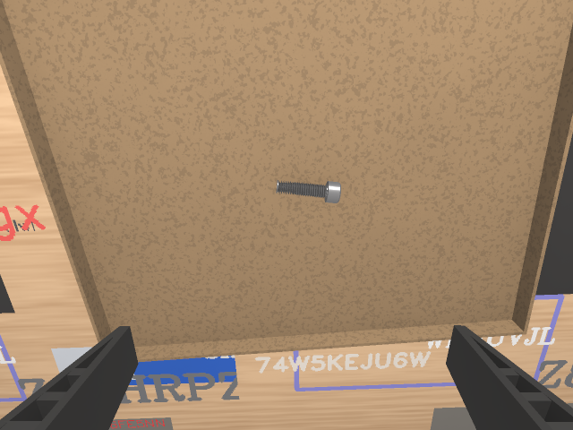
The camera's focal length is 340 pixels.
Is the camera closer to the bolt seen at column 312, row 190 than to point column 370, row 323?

Yes.

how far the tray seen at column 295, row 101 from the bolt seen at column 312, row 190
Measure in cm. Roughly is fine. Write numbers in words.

Five centimetres.

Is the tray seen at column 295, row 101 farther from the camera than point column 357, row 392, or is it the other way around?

Point column 357, row 392.

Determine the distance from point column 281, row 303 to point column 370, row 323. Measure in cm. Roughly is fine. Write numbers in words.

Six centimetres.

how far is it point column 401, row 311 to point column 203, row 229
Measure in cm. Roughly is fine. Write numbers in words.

Fifteen centimetres.

